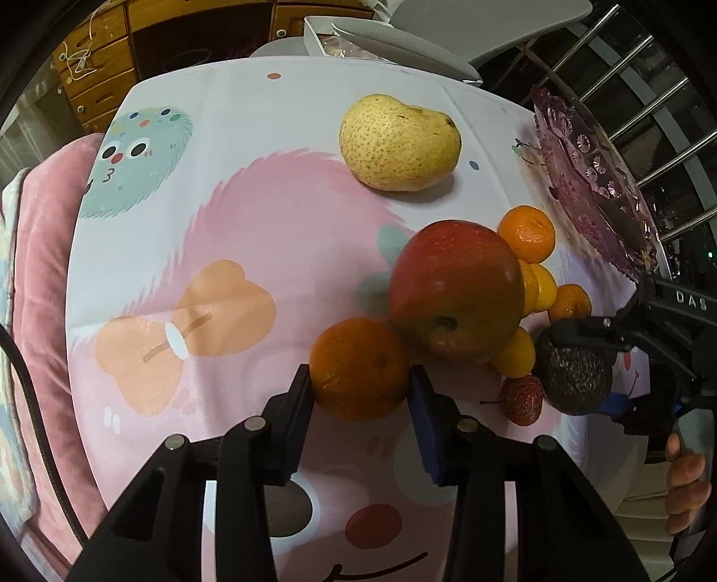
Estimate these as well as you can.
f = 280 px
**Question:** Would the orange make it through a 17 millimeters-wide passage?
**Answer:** no

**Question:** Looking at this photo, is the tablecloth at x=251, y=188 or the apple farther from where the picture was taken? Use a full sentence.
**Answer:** Of the tablecloth and the apple, the more remote from the camera is the tablecloth.

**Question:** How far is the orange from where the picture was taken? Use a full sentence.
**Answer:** The distance between the lens and the orange is 105 millimeters.

